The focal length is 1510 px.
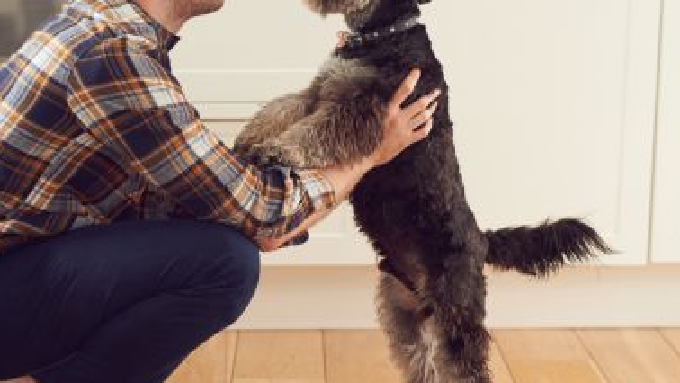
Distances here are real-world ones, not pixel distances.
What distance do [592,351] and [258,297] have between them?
0.77 m

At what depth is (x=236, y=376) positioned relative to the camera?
315cm

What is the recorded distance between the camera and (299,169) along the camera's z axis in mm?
2416

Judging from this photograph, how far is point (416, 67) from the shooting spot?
2.48 metres

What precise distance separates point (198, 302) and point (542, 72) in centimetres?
135

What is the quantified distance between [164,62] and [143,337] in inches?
16.7

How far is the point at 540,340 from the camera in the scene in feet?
11.4

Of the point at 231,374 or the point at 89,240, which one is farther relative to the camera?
the point at 231,374

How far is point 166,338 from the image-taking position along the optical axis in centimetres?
233

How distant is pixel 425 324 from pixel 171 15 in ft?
2.42

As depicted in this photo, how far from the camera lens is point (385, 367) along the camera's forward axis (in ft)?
10.6

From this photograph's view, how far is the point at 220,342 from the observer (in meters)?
3.41

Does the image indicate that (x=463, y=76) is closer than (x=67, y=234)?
No

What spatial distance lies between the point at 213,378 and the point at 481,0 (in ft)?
3.37

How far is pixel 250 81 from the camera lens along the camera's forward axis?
337cm

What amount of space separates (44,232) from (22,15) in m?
1.13

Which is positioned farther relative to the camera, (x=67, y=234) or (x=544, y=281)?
(x=544, y=281)

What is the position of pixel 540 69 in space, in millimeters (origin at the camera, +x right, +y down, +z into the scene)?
(449, -274, 3424)

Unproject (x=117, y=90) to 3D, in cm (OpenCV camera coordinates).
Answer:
(-32, -15, 217)

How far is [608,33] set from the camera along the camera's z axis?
135 inches

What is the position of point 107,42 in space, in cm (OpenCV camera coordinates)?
(-34, -22, 218)
